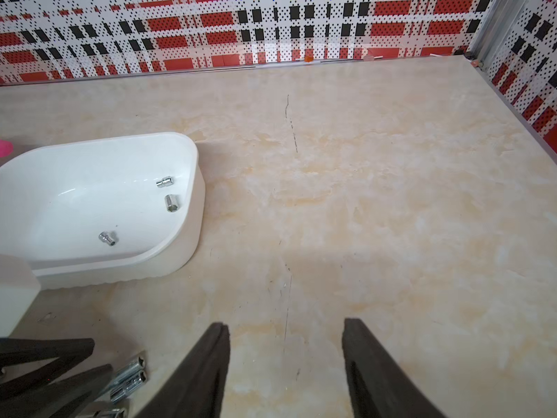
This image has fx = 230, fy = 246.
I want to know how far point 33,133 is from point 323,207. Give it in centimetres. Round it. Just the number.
55
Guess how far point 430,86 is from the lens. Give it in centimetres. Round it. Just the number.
43
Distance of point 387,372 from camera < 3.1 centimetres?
Nope
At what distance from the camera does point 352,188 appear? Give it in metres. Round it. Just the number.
0.32
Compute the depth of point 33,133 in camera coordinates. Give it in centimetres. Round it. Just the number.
44
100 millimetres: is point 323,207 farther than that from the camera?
Yep
